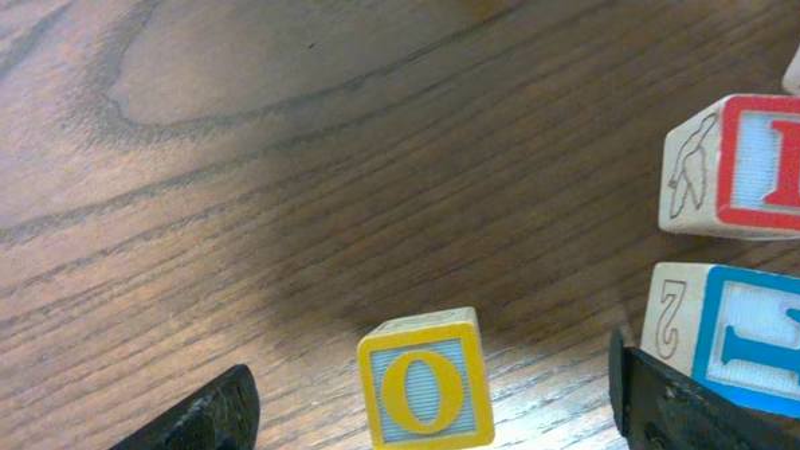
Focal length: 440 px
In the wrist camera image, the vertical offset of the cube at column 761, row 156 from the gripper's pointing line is 5 cm up.
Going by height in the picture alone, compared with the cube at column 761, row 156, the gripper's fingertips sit lower.
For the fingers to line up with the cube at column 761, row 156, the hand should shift 8 cm to the right.
